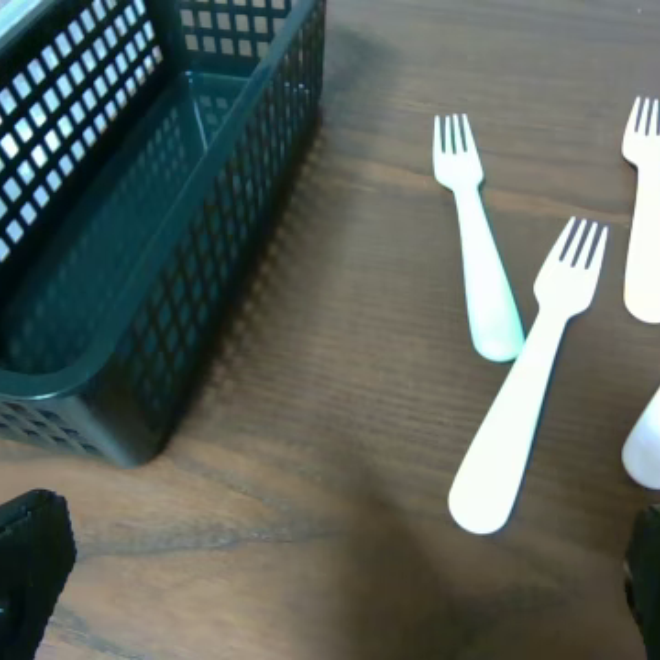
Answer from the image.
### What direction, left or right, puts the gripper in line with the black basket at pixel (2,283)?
Left

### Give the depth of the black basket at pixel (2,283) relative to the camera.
28.0 cm

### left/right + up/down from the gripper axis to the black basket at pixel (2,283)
16.3 cm to the left; 2.6 cm down

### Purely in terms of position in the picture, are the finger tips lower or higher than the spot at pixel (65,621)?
Higher

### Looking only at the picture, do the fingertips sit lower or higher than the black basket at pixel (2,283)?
Lower

